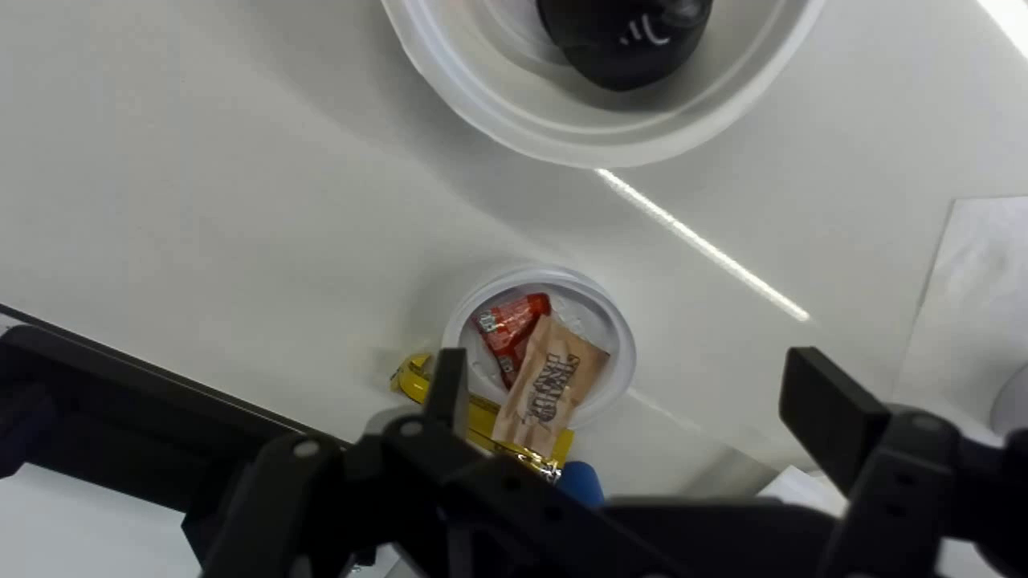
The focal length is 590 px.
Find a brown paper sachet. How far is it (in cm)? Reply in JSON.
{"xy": [562, 364], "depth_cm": 27.9}
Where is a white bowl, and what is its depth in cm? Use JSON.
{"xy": [483, 54], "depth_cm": 21.4}
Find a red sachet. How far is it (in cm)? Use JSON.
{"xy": [504, 323], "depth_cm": 26.9}
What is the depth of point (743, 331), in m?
0.315
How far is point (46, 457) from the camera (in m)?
0.269
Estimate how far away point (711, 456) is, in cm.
35.3
